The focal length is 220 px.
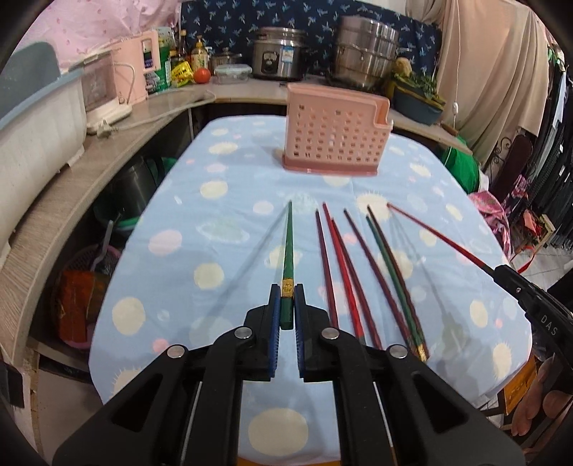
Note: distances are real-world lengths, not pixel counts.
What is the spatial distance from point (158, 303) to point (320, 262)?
0.193 meters

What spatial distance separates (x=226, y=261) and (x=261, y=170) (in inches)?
7.59

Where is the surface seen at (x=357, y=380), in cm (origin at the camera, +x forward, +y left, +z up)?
(4.8, -1.9, -4.1)

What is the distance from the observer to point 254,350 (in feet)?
0.220

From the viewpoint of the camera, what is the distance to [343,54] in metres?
0.642

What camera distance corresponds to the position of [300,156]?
1.194 ft

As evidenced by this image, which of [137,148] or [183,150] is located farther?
[183,150]

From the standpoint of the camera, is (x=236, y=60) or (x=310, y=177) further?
(x=236, y=60)

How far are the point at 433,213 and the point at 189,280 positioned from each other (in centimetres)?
40.5

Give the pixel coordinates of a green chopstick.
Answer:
(287, 256)

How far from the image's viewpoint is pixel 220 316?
204 mm

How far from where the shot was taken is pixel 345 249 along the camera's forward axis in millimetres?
272

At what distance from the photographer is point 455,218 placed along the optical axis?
34.0 centimetres

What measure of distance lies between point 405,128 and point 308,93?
54.5 centimetres

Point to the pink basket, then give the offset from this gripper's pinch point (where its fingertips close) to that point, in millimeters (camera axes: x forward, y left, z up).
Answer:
(335, 138), offset (203, -79, 190)

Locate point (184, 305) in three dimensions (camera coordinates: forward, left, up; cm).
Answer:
(20.6, 10.9, -7.7)

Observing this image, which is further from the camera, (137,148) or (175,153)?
(175,153)

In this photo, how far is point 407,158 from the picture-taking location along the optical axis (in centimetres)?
48.2

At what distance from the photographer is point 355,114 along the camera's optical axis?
0.300 meters
